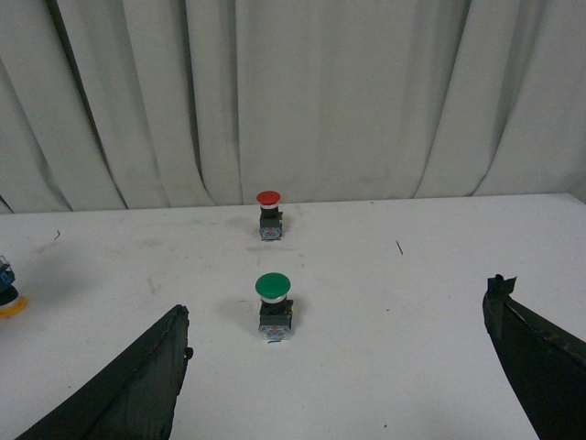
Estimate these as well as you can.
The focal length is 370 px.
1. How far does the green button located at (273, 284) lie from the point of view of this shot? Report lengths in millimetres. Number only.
403
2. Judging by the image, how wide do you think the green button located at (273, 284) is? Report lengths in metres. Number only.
0.037
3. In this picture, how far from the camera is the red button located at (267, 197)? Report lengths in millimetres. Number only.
579
